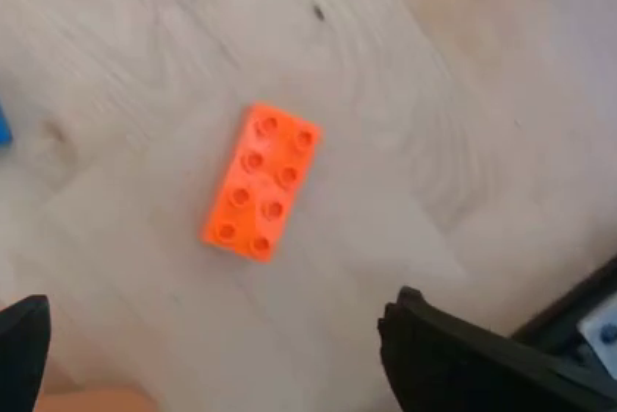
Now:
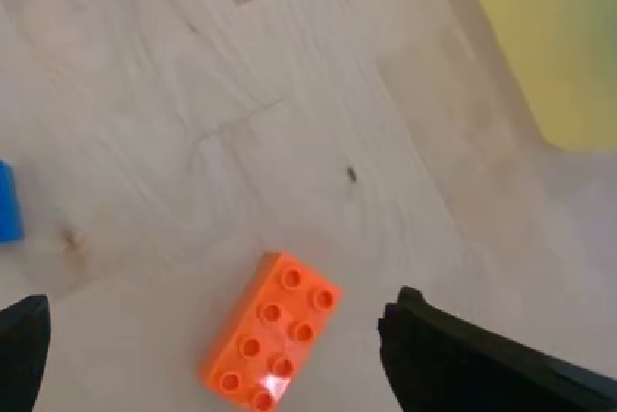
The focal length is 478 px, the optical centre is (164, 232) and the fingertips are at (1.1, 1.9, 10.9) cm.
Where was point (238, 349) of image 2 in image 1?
[229, 201]
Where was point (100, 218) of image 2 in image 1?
[80, 105]
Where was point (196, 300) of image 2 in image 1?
[185, 166]
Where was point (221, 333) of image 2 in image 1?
[211, 189]
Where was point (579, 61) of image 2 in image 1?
out of view
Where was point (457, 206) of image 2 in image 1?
[433, 27]
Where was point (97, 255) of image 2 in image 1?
[85, 141]
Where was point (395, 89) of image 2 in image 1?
out of view
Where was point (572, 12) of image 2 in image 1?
out of view
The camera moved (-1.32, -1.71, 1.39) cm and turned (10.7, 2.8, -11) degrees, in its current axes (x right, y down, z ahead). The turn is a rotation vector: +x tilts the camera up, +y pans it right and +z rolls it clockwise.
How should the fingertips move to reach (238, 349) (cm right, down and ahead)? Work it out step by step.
Same point in image 1: (229, 201)
Lens distortion: small
Corrected for the turn = (229, 201) rotated by (-10.7, -2.8, 11) degrees = (202, 301)
Parallax in y = 301 - 349 = -48 px
Pixels from centre = 301 - 232 = 69 px
Depth = (focal length * move down - pixels from centre * move ahead) / parallax = (478 * (-1.71) - 69 * 1.39) / (-48) = (-817.38 - 95.91) / (-48) = -913.29 / (-48) = 19.0 cm
Right of the camera = (x - centre x) * depth / focal length = (238 - 164) * 19.0 / 478 = 2.9 cm
Down from the camera = (y - centre y) * depth / focal length = (349 - 232) * 19.0 / 478 = 4.7 cm
Offset = (right, down, depth) - fingertips = (2.9, 4.7, 19.0) - (1.1, 1.9, 10.9) = (1.8, 2.8, 8.1) cm
Between the fingers? no
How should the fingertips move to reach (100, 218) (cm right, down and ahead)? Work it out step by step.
Same point in image 1: (80, 105)
Lens distortion: small
Corrected for the turn = (80, 105) rotated by (-10.7, -2.8, 11) degrees = (76, 181)
Parallax in y = 181 - 218 = -37 px
Pixels from centre = 181 - 232 = -51 px
Depth = (focal length * move down - pixels from centre * move ahead) / parallax = (478 * (-1.71) - (-51) * 1.39) / (-37) = (-817.38 - (-70.89)) / (-37) = -746.49 / (-37) = 20.2 cm
Right of the camera = (x - centre x) * depth / focal length = (100 - 164) * 20.2 / 478 = -2.7 cm
Down from the camera = (y - centre y) * depth / focal length = (218 - 232) * 20.2 / 478 = -0.6 cm
Offset = (right, down, depth) - fingertips = (-2.7, -0.6, 20.2) - (1.1, 1.9, 10.9) = (-3.8, -2.5, 9.3) cm
Between the fingers? no
